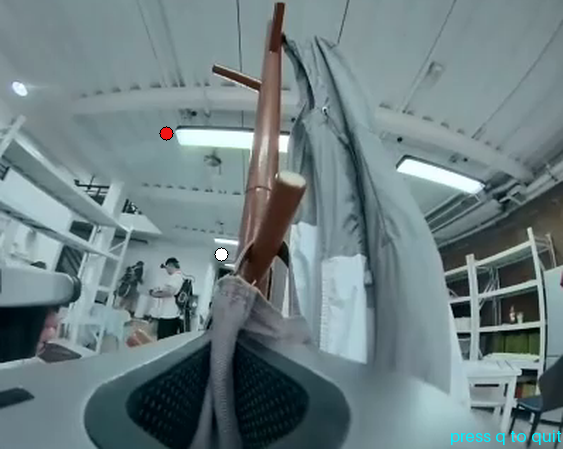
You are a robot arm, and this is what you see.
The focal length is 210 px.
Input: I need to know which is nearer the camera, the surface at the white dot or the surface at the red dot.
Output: The surface at the red dot.
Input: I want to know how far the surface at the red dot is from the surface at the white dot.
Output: About 11.8 ft.
